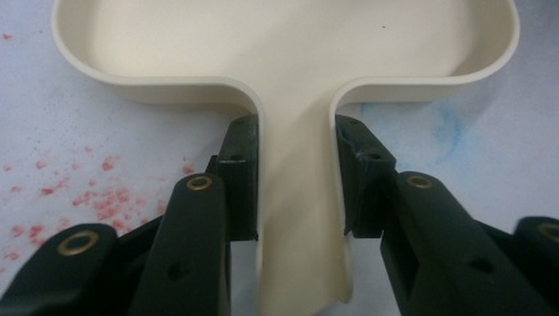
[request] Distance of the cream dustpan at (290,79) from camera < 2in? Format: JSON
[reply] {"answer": false}
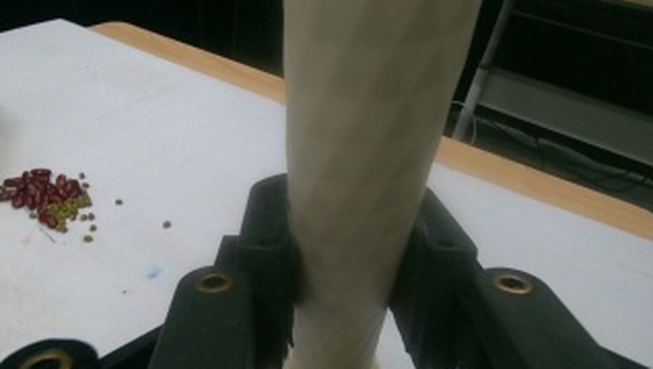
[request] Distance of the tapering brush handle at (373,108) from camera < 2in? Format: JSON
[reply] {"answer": false}
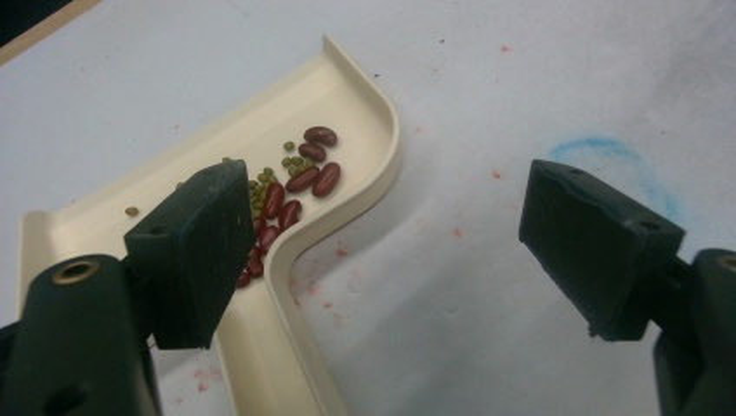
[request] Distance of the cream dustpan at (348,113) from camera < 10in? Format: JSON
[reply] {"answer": true}
